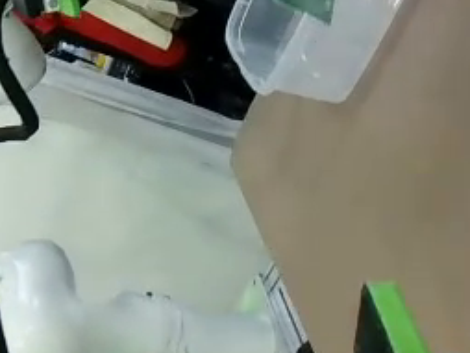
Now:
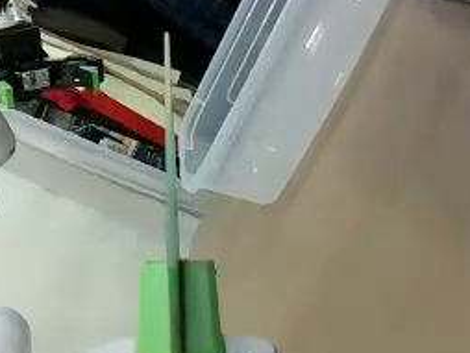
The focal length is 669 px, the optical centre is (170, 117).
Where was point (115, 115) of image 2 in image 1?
[98, 34]
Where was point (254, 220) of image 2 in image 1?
[318, 120]
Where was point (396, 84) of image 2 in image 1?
out of view
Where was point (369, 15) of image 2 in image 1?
out of view
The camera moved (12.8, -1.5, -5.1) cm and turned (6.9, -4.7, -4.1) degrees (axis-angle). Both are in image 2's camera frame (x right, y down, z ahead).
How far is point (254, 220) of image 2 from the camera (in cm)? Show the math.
In image 1: (318, 120)
Lens distortion: small
With the camera's turn undone = (318, 120) rotated by (-6.9, 4.7, 4.1) degrees = (375, 215)
Parallax in x = 375 − 254 = 121 px
Pixels from centre = 375 − 170 = 205 px
Depth = (focal length × move right − pixels from centre × move ahead) ÷ parallax = (669 × 12.8 − 205 × (-5.1)) ÷ 121 = (8563.2 − (-1045.5)) ÷ 121 = 9608.7 ÷ 121 = 79.4 cm
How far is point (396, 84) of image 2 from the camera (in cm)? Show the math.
In image 1: out of view, so can't triangulate
Depth ≈ 58.0 cm
